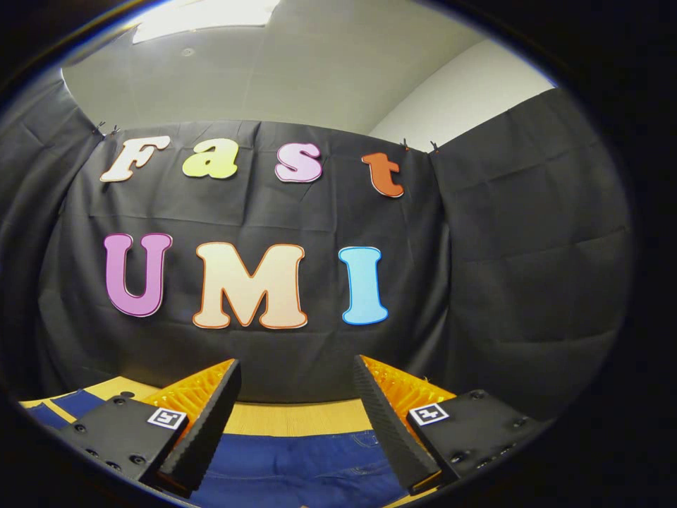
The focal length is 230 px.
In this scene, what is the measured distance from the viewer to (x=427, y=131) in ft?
4.088

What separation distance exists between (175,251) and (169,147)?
19.95 inches

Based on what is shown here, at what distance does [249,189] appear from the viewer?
27.01 inches

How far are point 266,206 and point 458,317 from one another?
0.965 m

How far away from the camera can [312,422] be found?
48.1 centimetres

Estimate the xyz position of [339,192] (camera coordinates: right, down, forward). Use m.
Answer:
(0.010, -0.256, 0.809)

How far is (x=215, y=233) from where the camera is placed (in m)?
0.607

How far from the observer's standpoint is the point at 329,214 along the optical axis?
0.769m

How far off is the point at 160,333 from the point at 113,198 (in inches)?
22.63

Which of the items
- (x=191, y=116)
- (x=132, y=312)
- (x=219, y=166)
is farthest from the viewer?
(x=191, y=116)

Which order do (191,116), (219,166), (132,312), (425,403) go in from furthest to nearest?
(191,116) → (219,166) → (132,312) → (425,403)

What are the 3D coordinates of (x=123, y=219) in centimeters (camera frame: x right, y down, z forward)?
(-70.0, -14.4, 48.2)

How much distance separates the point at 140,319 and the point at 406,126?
6.647 feet

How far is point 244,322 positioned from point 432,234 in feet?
2.808

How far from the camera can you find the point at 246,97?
1380mm

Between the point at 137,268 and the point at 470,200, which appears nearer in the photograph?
the point at 137,268

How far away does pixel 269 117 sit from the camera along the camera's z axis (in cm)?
168.6

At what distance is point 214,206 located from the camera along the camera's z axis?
0.624 metres

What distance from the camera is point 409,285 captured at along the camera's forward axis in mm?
839

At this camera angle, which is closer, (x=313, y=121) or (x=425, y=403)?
(x=425, y=403)

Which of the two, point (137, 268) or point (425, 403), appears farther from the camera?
point (137, 268)

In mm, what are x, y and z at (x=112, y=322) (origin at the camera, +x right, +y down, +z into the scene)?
(-702, 249, 404)

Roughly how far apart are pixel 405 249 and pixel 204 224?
2.415 feet
